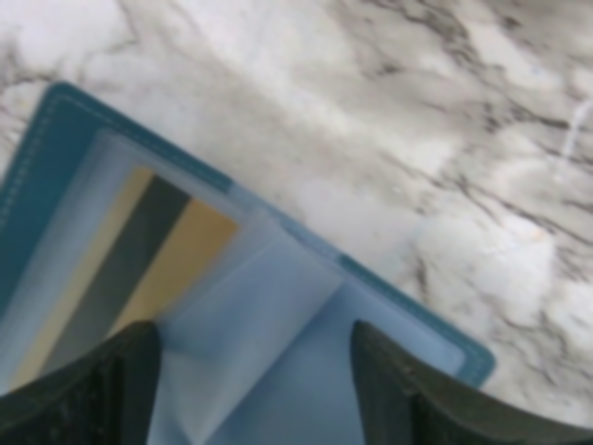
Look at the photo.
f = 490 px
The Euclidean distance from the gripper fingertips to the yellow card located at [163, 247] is 1.5 inches.
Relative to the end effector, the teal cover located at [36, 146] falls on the left.
